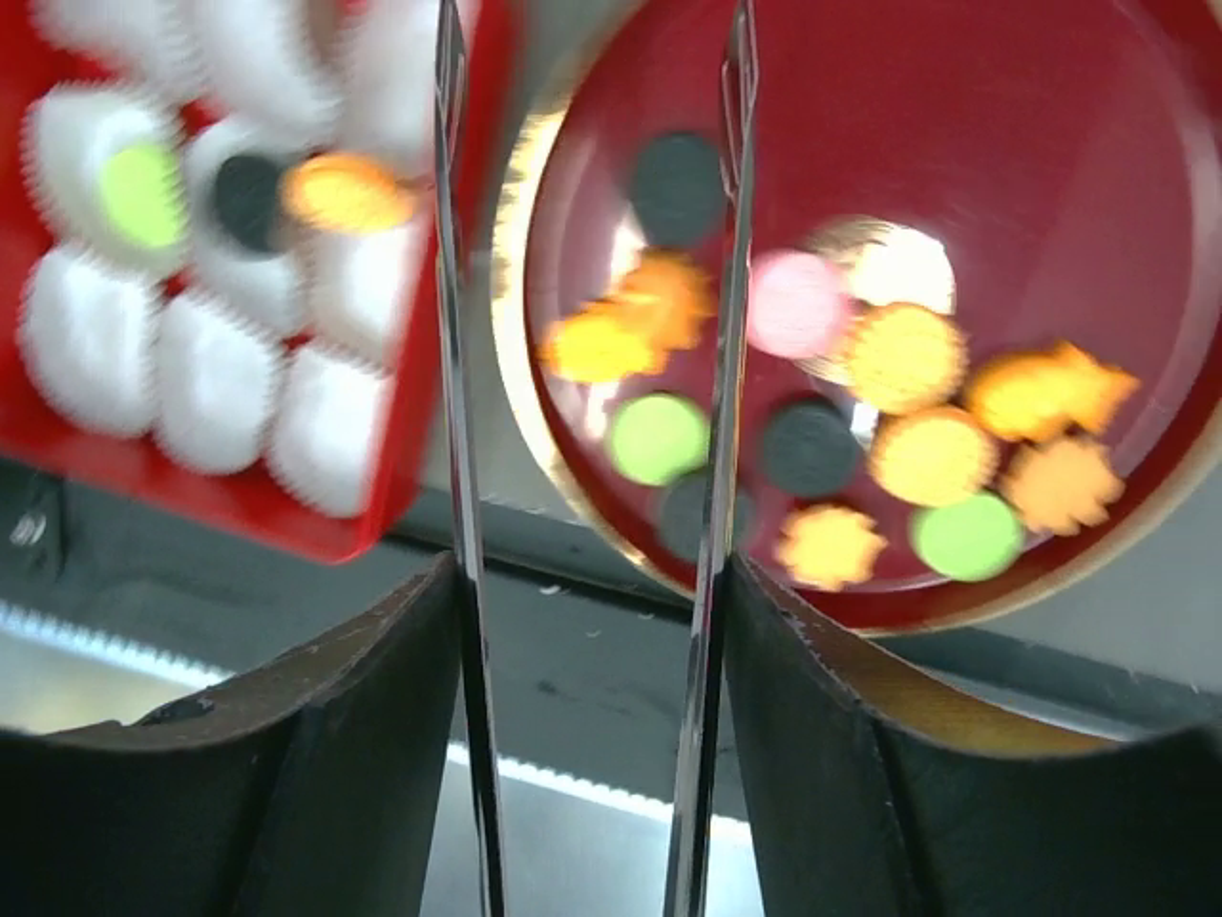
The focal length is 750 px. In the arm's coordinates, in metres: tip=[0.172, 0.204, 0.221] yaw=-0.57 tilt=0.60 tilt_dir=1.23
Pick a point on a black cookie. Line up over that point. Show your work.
Black cookie: pixel (676, 195)
Where the gripper would land: (667, 381)
Gap right in the image ≈ 0.002 m
Gap up in the image ≈ 0.080 m
Image right, in the arm's axes = (cos(yaw), sin(yaw)) = (cos(-0.57), sin(-0.57)) = (0.842, -0.540)
Image up, in the arm's axes = (-sin(yaw), cos(yaw)) = (0.540, 0.842)
Move = gap right × image right + gap up × image up = 0.002 × (0.842, -0.540) + 0.080 × (0.540, 0.842) = (0.045, 0.066) m
Target = tip + move = (0.172, 0.204) + (0.045, 0.066) = (0.217, 0.270) m
Length of the move = √(0.045² + 0.066²) = 0.080 m
Lined up to begin with (within 0.02 m)? 0.080 ≥ 0.02, so no
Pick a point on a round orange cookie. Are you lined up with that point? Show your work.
Round orange cookie: pixel (930, 457)
Where the gripper would land: (667, 381)
Gap right in the image ≈ 0.116 m
Gap up in the image ≈ -0.027 m
Image right, in the arm's axes = (cos(yaw), sin(yaw)) = (cos(-0.57), sin(-0.57)) = (0.842, -0.540)
Image up, in the arm's axes = (-sin(yaw), cos(yaw)) = (0.540, 0.842)
Move = gap right × image right + gap up × image up = 0.116 × (0.842, -0.540) + (-0.027) × (0.540, 0.842) = (0.083, -0.085) m
Target = tip + move = (0.172, 0.204) + (0.083, -0.085) = (0.255, 0.119) m
Length of the move = √(0.083² + (-0.085)²) = 0.119 m
Lined up (within 0.02 m)? 0.119 ≥ 0.02, so no
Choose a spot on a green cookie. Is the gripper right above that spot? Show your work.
Green cookie: pixel (969, 539)
Where the gripper would land: (667, 381)
Gap right in the image ≈ 0.141 m
Gap up in the image ≈ -0.068 m
Image right, in the arm's axes = (cos(yaw), sin(yaw)) = (cos(-0.57), sin(-0.57)) = (0.842, -0.540)
Image up, in the arm's axes = (-sin(yaw), cos(yaw)) = (0.540, 0.842)
Move = gap right × image right + gap up × image up = 0.141 × (0.842, -0.540) + (-0.068) × (0.540, 0.842) = (0.082, -0.133) m
Target = tip + move = (0.172, 0.204) + (0.082, -0.133) = (0.254, 0.071) m
Length of the move = √(0.082² + (-0.133)²) = 0.156 m
Lined up (within 0.02 m)? 0.156 ≥ 0.02, so no
